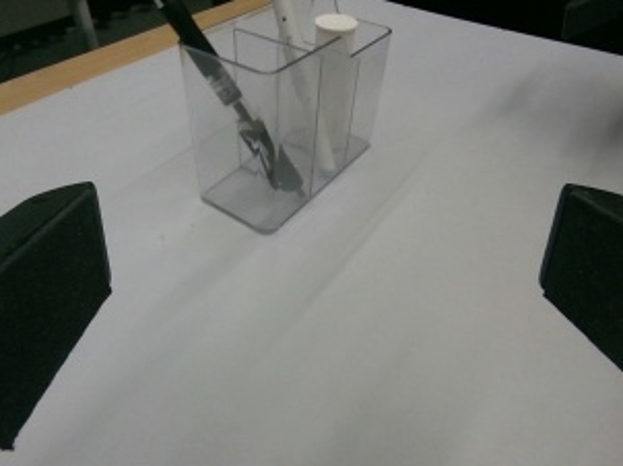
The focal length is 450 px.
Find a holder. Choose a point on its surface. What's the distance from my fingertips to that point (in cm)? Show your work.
Where the fingertips would meet: at (331, 227), depth ~ 11.2 cm
Holder: at (279, 139), depth ~ 22.9 cm
Forward = object depth - fingertip depth = 22.9 - 11.2 = 11.7 cm
Right of the fingertips ~ -1.6 cm
Down from the fingertips ~ -4.3 cm
Straight-line distance = sqrt(forward**2 + right**2 + down**2) = sqrt(11.7**2 + (-1.6)**2 + (-4.3)**2) = 12.6 cm
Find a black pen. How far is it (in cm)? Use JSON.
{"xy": [283, 176], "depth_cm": 24.9}
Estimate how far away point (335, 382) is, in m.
0.200
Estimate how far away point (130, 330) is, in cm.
21.8
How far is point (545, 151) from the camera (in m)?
0.336
